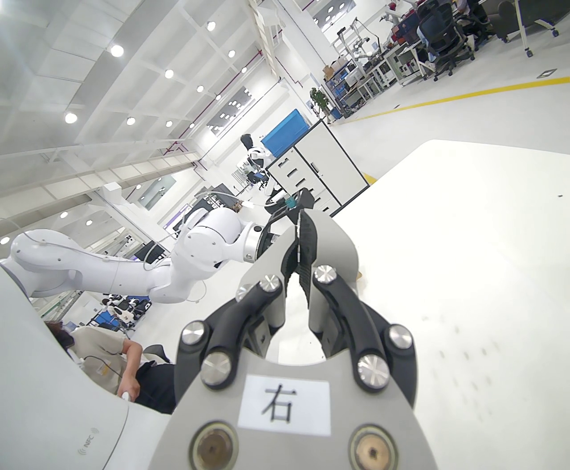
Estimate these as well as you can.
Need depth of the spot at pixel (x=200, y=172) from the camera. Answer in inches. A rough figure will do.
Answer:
247 inches
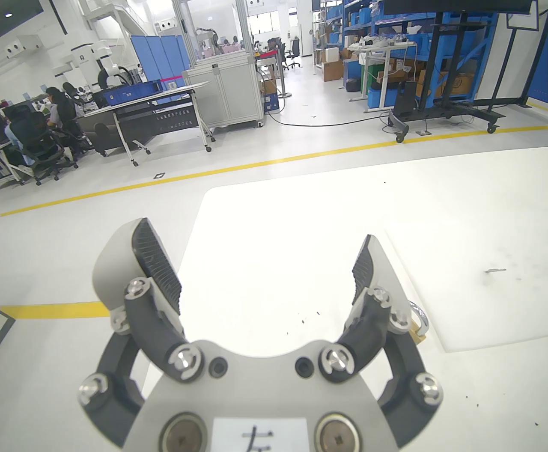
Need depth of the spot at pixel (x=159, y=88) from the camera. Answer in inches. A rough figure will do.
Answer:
93 inches
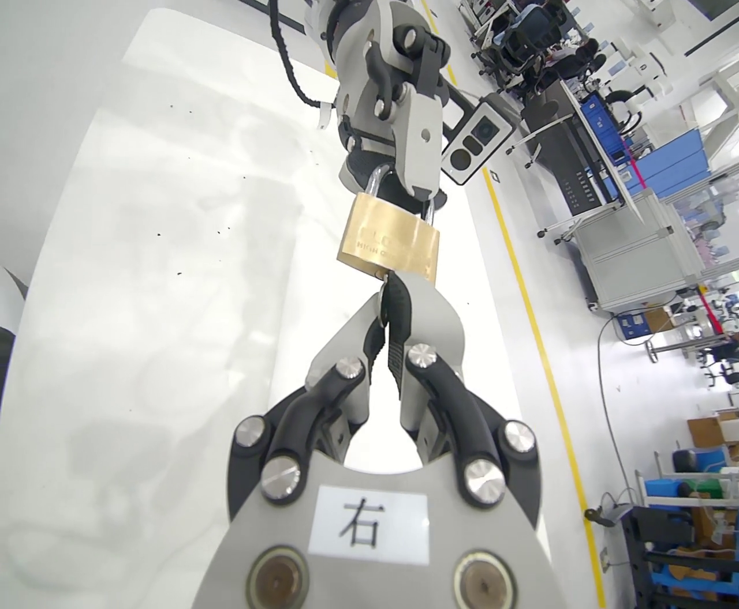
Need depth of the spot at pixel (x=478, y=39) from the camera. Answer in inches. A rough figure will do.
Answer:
163 inches
